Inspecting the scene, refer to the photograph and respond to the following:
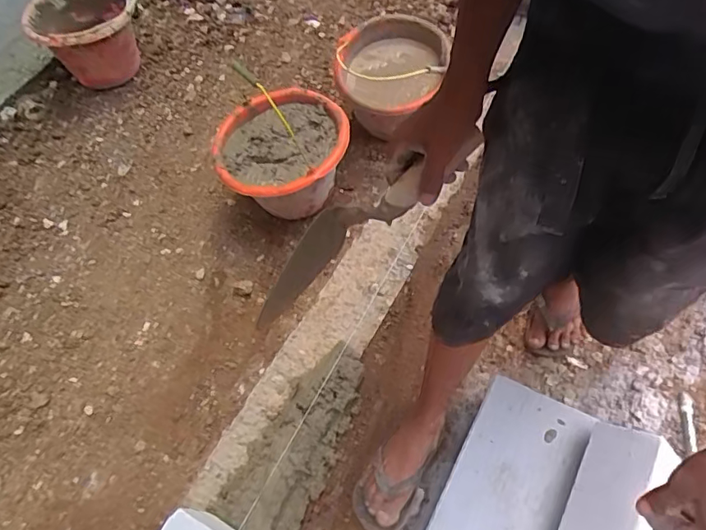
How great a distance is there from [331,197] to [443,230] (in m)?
0.271

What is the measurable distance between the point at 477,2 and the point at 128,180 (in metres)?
1.044

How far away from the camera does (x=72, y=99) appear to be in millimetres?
1361

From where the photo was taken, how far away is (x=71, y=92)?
136.5 centimetres

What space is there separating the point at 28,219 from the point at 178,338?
0.496 metres

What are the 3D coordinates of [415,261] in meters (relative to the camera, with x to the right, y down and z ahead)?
(0.137, -0.008, 1.116)

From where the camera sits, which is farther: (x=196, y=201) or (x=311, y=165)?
(x=196, y=201)

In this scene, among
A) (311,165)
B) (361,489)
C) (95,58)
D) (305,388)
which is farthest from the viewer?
(95,58)

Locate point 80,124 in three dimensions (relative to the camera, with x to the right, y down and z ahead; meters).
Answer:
(-0.712, -0.366, 1.331)

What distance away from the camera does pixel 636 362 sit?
3.148ft

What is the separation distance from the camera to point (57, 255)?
116.3cm

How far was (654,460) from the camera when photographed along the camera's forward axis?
0.703m

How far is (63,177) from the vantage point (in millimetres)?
1260

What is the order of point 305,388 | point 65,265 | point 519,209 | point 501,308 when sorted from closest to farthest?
point 519,209, point 501,308, point 305,388, point 65,265

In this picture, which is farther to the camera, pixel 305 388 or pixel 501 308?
pixel 305 388

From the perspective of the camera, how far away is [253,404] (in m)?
0.969

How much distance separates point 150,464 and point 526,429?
0.676 m

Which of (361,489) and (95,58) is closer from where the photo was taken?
(361,489)

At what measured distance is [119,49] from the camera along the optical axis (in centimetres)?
138.2

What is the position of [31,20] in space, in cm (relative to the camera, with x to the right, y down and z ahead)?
(-78.8, -59.7, 125.0)

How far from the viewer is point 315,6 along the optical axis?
147.7 cm

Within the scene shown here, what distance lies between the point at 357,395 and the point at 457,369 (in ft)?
0.816

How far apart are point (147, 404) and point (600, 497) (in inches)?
31.75
